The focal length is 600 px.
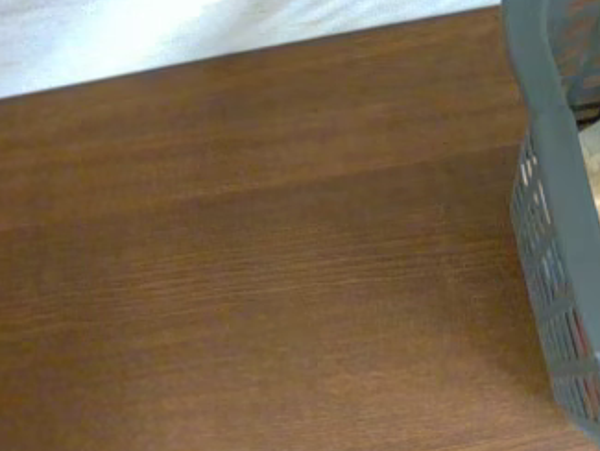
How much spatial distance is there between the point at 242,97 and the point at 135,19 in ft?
0.398

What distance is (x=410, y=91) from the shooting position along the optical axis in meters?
0.562

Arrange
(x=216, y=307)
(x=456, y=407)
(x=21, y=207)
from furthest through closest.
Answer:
(x=21, y=207)
(x=216, y=307)
(x=456, y=407)

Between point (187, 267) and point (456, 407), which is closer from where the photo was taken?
point (456, 407)

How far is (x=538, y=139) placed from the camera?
24.3 cm

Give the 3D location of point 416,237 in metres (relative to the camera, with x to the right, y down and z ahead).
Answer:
(0.102, 0.010, 0.523)

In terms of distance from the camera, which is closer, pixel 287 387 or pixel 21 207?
pixel 287 387

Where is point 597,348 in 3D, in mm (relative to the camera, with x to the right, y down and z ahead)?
(110, 45, 219)

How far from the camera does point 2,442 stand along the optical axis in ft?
1.756

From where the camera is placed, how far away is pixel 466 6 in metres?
0.571

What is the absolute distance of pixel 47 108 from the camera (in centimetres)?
62.6

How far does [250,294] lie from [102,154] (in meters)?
0.211

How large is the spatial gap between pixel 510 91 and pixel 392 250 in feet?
0.613

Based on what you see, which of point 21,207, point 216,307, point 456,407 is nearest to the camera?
point 456,407

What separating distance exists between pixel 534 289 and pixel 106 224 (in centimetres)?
38.7

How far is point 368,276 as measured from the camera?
0.521 m

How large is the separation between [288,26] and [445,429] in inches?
15.27

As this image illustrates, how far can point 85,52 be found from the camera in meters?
0.579

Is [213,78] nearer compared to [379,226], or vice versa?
[379,226]

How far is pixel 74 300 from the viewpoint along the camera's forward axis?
56.1 cm

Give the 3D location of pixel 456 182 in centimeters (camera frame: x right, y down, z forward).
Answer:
(14.0, -3.9, 53.1)

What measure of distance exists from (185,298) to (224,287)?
37 mm

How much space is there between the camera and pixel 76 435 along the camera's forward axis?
52.6cm
